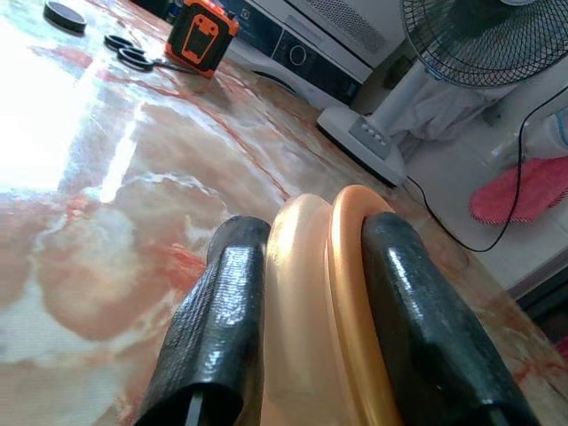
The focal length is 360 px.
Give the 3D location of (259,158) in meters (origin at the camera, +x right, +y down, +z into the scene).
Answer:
(-0.039, -0.069, 0.455)

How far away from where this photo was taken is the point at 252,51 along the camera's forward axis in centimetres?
90.4

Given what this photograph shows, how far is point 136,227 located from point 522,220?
818mm

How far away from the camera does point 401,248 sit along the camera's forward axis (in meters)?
0.07

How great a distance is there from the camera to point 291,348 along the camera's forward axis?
0.07m

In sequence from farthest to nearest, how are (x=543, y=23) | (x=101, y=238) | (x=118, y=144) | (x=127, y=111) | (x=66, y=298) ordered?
1. (x=543, y=23)
2. (x=127, y=111)
3. (x=118, y=144)
4. (x=101, y=238)
5. (x=66, y=298)

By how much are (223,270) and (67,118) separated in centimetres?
27.4

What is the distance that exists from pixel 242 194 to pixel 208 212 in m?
0.07

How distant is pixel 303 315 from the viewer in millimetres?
70

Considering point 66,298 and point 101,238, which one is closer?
point 66,298

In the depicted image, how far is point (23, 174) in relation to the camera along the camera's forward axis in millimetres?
210

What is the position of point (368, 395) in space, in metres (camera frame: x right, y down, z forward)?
(0.014, 0.032, 0.062)

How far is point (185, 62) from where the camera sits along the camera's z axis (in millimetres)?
537

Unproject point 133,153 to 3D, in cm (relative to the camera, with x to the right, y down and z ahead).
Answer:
(-13.0, -5.0, 29.6)

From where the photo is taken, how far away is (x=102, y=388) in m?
0.15

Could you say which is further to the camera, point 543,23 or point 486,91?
point 486,91

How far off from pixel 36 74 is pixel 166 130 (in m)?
0.11

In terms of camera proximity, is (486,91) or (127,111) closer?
(127,111)

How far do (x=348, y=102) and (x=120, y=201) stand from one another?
0.97 metres

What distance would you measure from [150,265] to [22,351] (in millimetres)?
86

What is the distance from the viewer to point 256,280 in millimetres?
70

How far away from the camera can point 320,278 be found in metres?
0.08

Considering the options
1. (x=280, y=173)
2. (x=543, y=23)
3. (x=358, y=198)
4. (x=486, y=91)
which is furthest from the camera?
(x=486, y=91)
